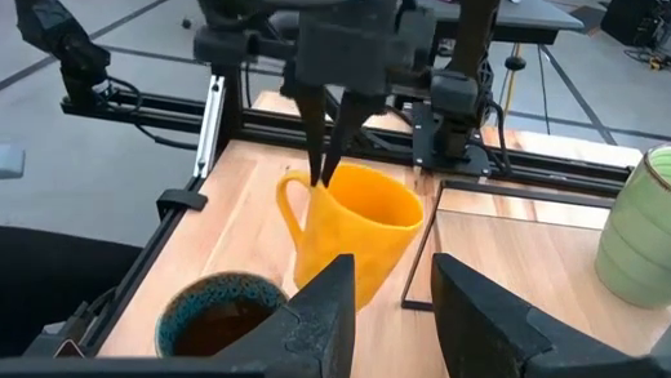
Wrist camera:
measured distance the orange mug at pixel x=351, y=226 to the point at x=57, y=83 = 270.4 centimeters
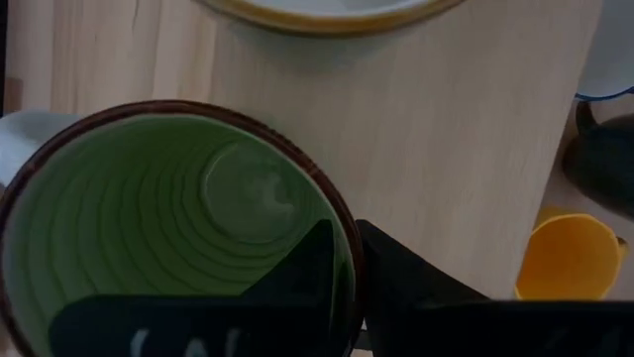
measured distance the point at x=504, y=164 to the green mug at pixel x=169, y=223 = 17.7 centimeters
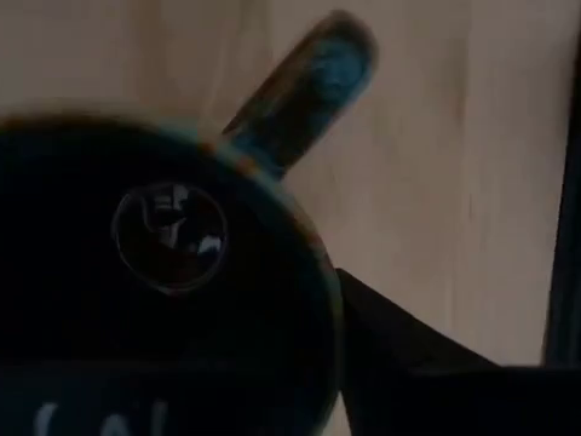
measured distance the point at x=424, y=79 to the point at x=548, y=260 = 12.3 centimeters
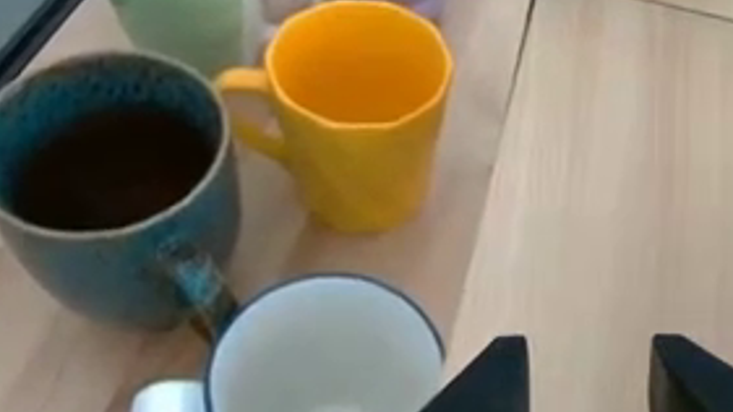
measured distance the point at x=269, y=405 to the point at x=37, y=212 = 15.6 centimeters
